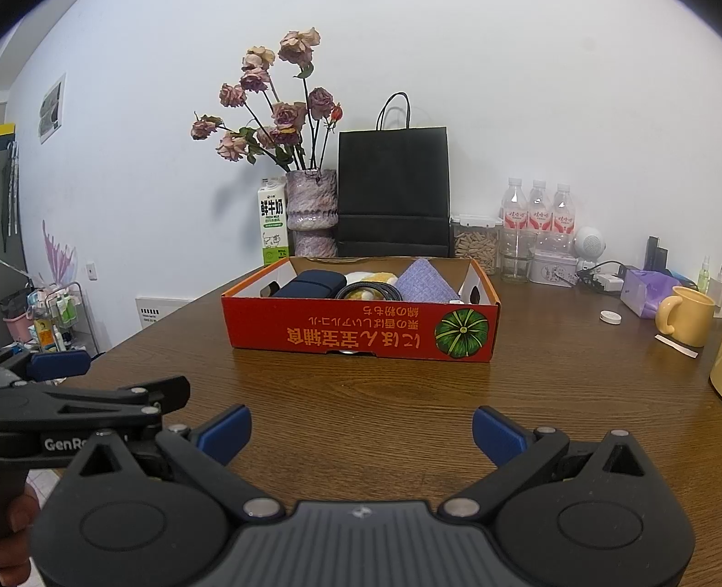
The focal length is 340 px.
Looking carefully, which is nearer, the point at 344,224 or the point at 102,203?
the point at 344,224

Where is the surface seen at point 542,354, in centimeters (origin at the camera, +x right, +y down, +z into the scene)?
(22.9, 7.2, 38.1)

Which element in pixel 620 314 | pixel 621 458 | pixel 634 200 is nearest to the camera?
pixel 621 458

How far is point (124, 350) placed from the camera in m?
0.432

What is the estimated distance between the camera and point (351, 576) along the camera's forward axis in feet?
0.118

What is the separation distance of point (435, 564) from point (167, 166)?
131.1cm

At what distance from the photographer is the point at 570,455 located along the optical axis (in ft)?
0.235

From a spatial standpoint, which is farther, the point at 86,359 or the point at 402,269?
the point at 402,269

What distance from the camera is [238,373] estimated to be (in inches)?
14.49

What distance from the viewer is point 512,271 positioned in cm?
68.6

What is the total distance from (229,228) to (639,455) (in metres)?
1.109

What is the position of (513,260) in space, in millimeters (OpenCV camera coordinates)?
(326, -77, 677)

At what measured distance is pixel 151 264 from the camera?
46.16 inches

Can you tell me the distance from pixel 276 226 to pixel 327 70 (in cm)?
46.1

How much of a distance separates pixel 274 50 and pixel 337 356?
916 mm

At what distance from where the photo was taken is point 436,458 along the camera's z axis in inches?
9.24

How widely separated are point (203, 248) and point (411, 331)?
3.089 feet

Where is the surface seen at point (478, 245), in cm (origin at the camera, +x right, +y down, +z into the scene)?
(26.0, -10.9, 72.0)

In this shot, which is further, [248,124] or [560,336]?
[248,124]

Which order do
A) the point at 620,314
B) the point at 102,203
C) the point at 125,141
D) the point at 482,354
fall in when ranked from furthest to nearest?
the point at 102,203 → the point at 125,141 → the point at 620,314 → the point at 482,354

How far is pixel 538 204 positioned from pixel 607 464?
79.8 centimetres

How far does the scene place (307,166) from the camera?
0.801 metres

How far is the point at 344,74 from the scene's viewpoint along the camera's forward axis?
2.554 feet
